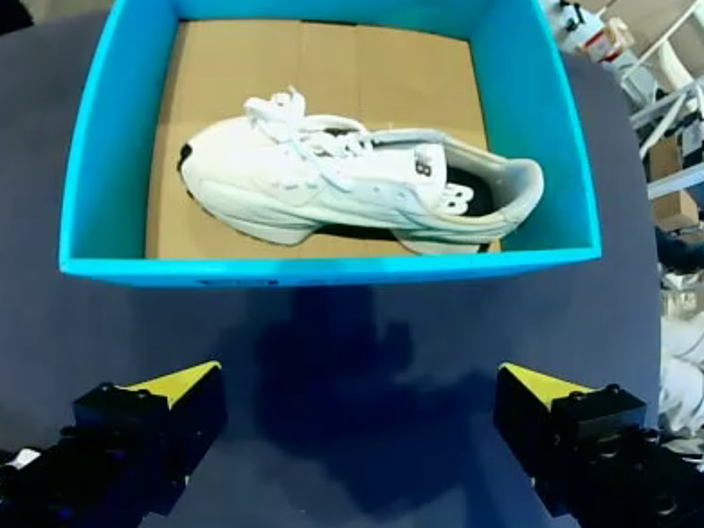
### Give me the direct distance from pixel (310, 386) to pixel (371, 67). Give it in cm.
33.3

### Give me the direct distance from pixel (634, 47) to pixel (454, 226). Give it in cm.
230.0

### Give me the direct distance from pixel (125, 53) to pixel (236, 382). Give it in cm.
29.4

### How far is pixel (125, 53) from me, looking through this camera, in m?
0.222

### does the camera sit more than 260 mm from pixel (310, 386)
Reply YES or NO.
YES

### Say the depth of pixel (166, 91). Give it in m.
0.327

